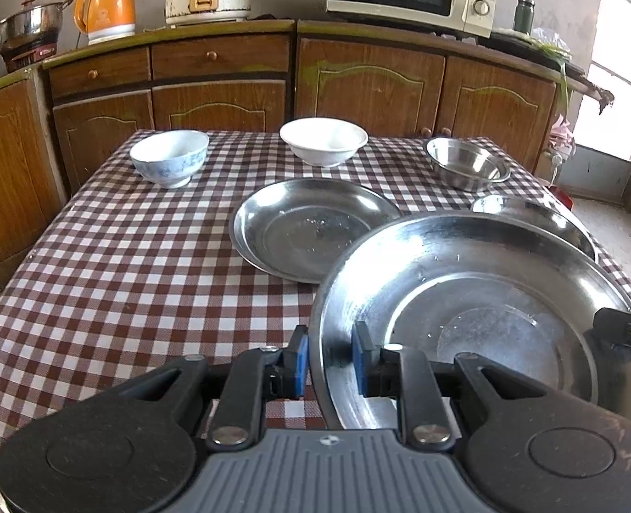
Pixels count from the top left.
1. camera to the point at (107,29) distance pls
roughly 72.0 cm
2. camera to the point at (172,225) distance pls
roughly 43.2 cm
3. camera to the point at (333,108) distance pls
roughly 82.2 cm
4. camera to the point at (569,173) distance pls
roughly 159.6 cm
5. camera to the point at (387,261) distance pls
roughly 19.7 cm
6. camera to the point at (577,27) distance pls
roughly 94.0 cm
